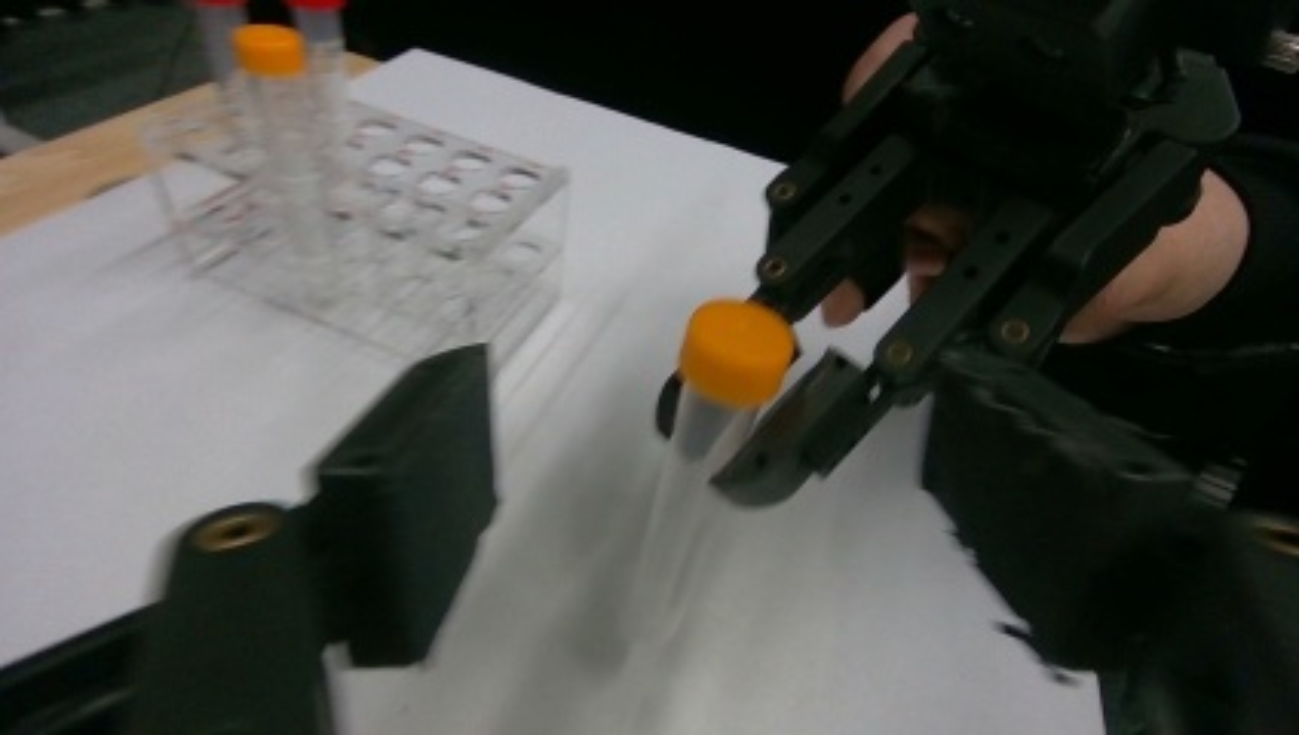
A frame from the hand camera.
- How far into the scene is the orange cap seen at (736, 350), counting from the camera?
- The orange cap seen at (736, 350) sits about 0.13 m away.
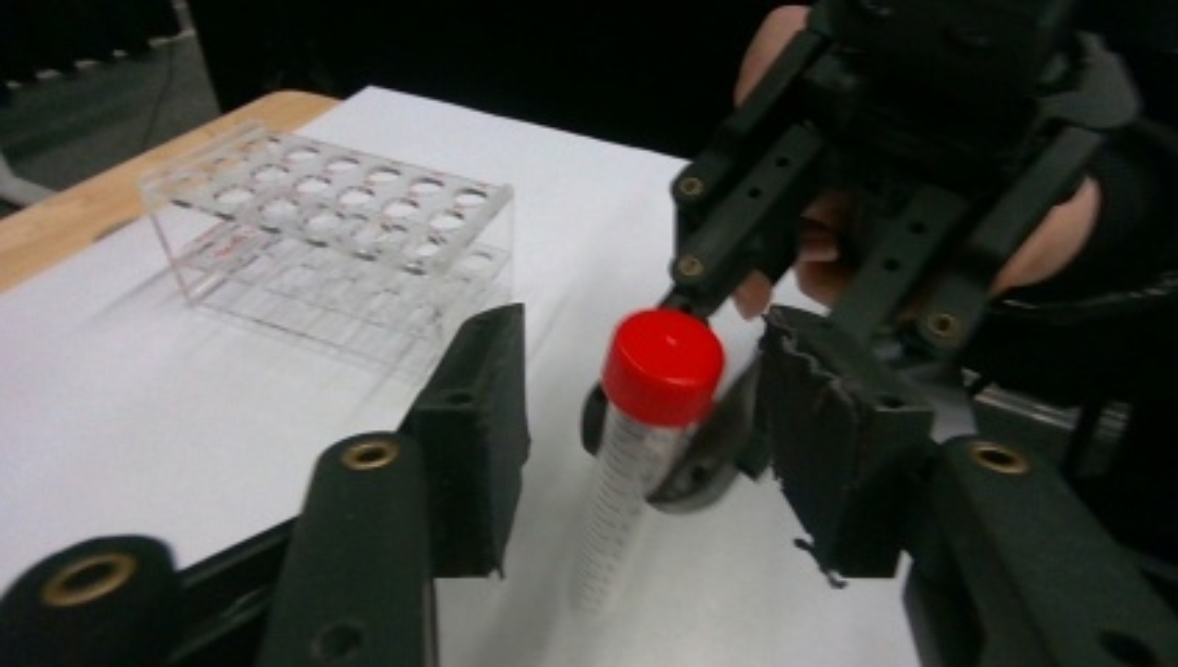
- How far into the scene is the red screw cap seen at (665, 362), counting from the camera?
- The red screw cap seen at (665, 362) sits about 0.10 m away.
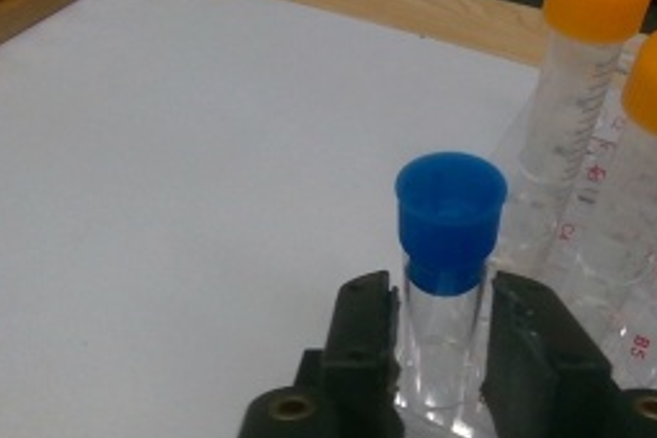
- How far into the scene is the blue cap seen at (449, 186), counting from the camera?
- The blue cap seen at (449, 186) sits about 0.07 m away.
